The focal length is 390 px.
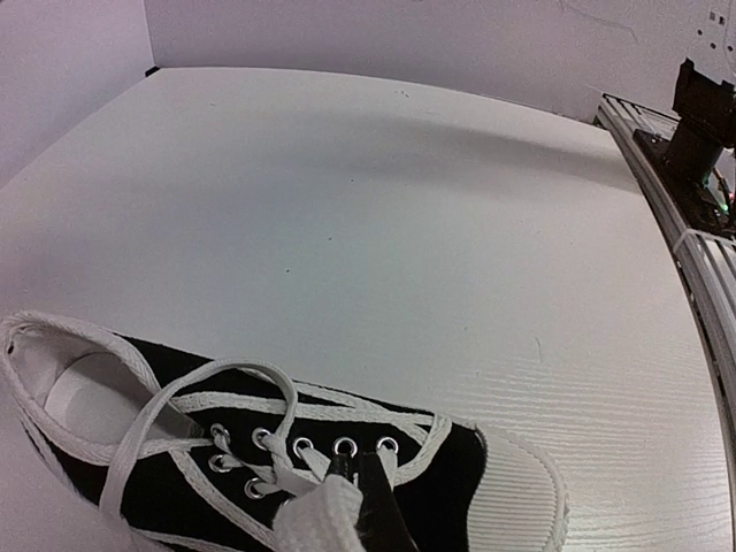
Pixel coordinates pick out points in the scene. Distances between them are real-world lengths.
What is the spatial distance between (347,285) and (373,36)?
0.419 m

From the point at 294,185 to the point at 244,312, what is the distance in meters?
0.130

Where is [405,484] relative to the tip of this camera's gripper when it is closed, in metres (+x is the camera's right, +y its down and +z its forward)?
(0.018, 0.024, 0.032)

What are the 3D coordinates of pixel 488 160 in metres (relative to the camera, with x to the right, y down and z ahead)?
(0.127, -0.105, 0.356)

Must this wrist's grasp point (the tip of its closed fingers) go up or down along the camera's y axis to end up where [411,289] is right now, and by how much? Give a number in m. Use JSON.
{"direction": "up", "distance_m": 0.040}

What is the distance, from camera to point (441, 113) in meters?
0.425

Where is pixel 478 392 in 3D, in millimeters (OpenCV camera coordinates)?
(65, 66, 196)

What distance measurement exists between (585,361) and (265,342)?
0.632ft

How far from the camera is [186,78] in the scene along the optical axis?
0.507m

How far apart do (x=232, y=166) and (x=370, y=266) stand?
171 millimetres

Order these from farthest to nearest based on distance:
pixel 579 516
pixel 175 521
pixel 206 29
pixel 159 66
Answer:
pixel 159 66 > pixel 206 29 > pixel 579 516 > pixel 175 521

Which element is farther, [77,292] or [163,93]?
[163,93]

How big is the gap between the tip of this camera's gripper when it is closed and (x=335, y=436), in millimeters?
38

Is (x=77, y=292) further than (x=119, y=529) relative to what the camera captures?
Yes

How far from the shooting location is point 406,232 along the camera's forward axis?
0.915 feet

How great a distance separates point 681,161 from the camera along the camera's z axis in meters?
0.323

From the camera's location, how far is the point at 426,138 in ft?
1.244

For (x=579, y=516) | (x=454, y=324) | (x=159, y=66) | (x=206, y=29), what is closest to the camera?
(x=579, y=516)

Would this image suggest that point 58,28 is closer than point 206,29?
Yes

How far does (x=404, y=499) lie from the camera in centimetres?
12.1

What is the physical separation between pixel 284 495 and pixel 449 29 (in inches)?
21.63

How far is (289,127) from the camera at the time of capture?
1.267 ft

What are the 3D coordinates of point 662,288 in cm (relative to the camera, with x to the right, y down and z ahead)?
(24.8, 1.5, 25.0)

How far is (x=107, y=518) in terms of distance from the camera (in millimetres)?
106

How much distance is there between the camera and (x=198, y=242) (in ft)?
0.877

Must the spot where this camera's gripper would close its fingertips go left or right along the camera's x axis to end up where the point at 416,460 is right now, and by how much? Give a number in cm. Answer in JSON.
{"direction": "right", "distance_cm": 2.2}

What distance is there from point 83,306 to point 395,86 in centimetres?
43.7
